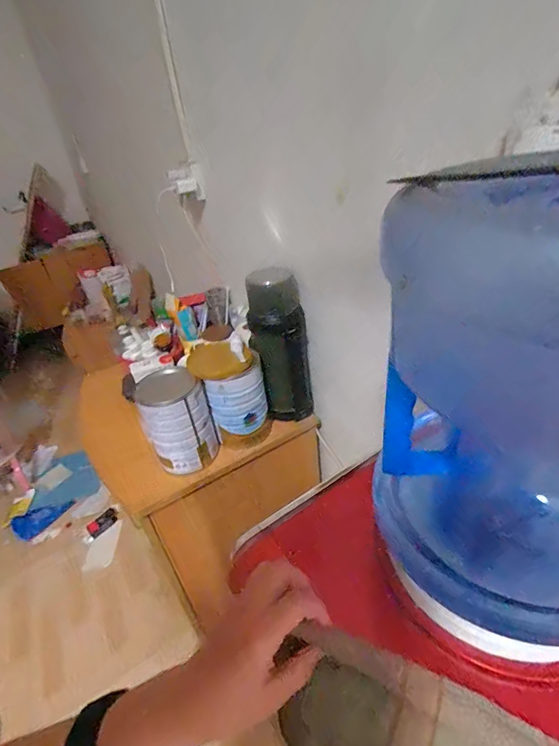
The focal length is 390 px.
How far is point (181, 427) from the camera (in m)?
0.727
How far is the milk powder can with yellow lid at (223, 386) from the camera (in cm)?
83.1
